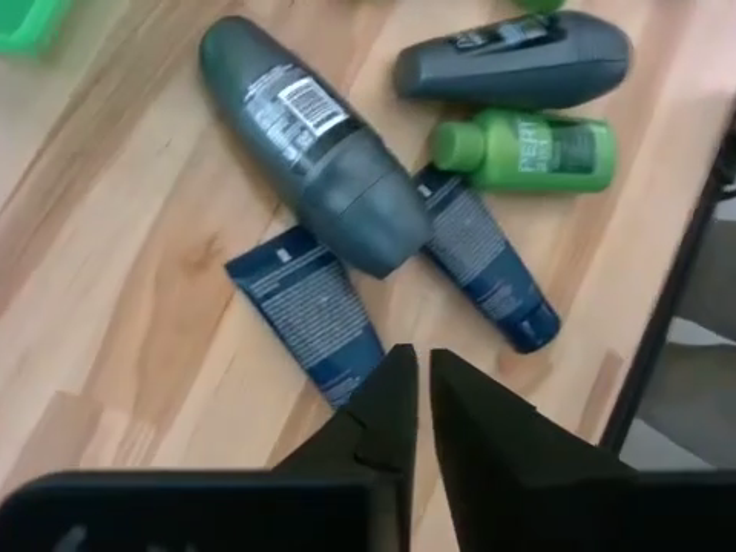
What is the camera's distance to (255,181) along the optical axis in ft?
0.68

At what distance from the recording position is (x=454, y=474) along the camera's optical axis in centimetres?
8.5

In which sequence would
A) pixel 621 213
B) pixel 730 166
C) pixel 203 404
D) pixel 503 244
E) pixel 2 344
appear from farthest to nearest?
pixel 730 166 → pixel 621 213 → pixel 503 244 → pixel 203 404 → pixel 2 344

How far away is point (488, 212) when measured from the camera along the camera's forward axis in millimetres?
240

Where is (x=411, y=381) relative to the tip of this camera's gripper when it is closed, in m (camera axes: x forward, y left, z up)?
(-0.023, 0.005, 0.002)

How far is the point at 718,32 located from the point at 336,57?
0.27 metres

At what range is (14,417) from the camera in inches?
7.08

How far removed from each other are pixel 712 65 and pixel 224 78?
1.016ft

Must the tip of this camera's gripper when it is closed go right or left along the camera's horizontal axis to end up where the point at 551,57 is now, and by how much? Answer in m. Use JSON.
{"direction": "right", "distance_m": 0.066}

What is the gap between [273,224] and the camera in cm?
21.1

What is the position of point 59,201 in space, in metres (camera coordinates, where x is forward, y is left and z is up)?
(0.181, 0.112, 0.027)

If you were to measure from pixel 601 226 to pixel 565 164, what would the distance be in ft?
0.22

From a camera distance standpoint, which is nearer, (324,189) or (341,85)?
(324,189)

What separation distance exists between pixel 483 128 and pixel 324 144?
85mm

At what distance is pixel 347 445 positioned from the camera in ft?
0.21

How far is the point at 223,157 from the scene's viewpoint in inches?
7.93

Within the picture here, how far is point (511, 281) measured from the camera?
23.3 centimetres

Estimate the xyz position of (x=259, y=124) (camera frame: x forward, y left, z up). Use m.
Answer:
(0.181, 0.039, 0.055)

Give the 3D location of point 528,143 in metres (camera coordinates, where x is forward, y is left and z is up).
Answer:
(0.229, -0.074, 0.062)

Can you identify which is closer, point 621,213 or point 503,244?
point 503,244

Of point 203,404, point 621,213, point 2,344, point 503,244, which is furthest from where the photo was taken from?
point 621,213

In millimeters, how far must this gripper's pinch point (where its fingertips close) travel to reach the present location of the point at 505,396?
32

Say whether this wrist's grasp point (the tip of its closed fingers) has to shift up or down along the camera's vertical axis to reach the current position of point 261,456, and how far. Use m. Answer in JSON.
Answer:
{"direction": "down", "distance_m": 0.058}

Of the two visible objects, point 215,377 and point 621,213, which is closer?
point 215,377

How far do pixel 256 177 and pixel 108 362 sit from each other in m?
0.09

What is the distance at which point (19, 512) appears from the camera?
3.6cm

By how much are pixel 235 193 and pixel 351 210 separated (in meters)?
0.05
